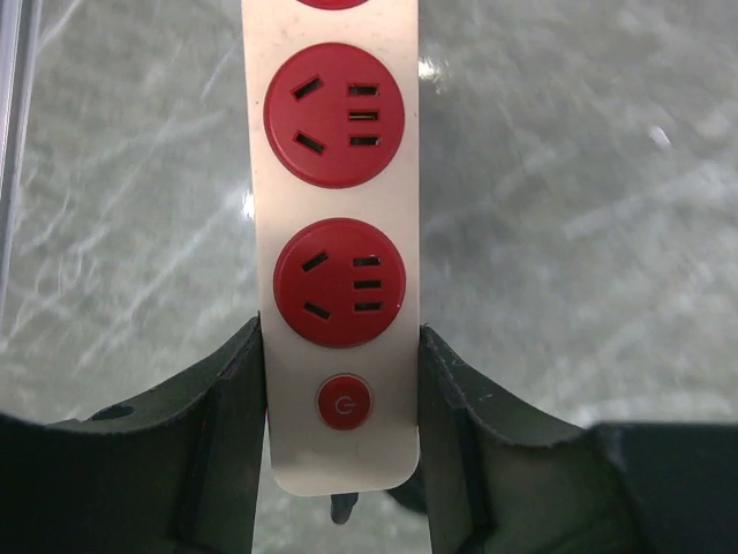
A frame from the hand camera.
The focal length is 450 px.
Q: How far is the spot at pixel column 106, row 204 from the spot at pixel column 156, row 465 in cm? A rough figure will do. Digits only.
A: 26
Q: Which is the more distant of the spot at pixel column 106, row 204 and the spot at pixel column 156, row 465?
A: spot at pixel column 106, row 204
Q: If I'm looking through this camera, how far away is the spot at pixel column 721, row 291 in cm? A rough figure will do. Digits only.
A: 26
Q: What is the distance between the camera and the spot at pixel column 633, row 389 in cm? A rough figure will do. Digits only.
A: 29
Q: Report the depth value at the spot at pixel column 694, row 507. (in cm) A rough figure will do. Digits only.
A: 3
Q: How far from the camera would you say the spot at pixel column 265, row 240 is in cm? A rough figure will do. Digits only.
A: 12
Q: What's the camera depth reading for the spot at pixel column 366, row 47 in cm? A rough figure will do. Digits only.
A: 11
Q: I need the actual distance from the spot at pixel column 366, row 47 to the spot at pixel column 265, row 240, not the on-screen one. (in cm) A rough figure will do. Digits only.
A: 5
